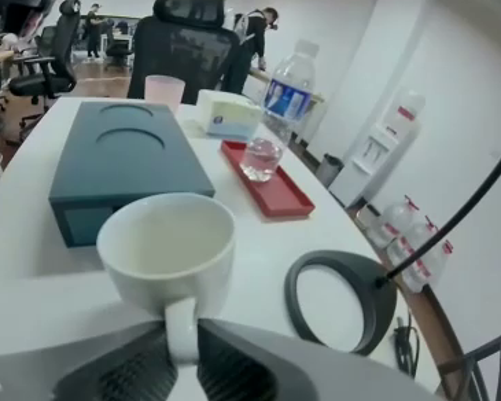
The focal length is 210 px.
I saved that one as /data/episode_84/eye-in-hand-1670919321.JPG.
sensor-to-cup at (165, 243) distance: 13.2cm.
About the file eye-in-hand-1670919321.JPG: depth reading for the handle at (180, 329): 8.7cm.
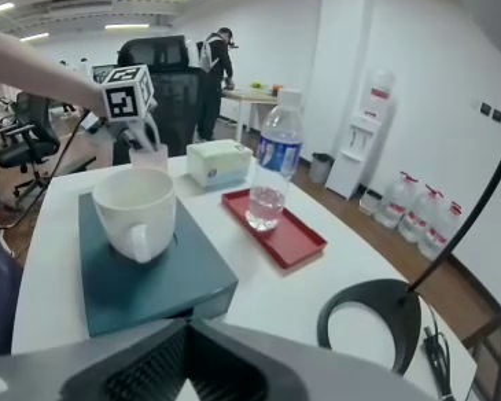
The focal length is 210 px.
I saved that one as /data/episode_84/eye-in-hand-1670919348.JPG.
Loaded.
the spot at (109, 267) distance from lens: 17.5cm.
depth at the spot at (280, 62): 285.3cm.
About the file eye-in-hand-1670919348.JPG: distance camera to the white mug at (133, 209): 14.6cm.
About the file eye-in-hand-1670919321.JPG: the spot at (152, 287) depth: 9.0cm.
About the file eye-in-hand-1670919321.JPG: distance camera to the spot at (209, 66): 86.5cm.
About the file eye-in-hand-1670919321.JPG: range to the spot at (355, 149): 231.5cm.
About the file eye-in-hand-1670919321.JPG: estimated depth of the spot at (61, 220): 13.1cm.
